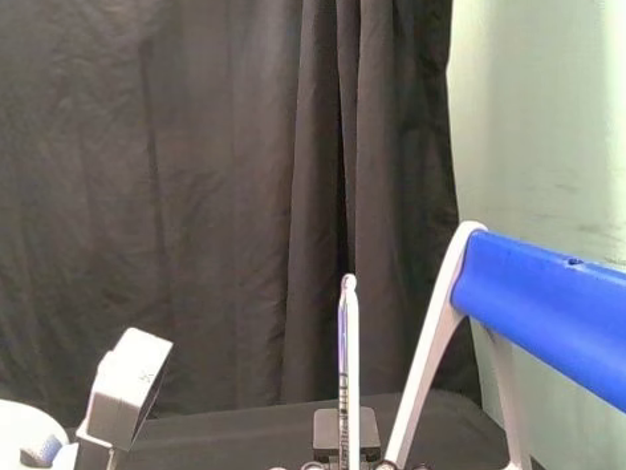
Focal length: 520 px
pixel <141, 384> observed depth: 9.2 inches
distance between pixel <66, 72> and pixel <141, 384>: 45.7 inches
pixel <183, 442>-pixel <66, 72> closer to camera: Pixel <183, 442>
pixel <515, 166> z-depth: 41.4 inches
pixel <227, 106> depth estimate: 44.5 inches
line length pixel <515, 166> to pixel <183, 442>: 31.8 inches
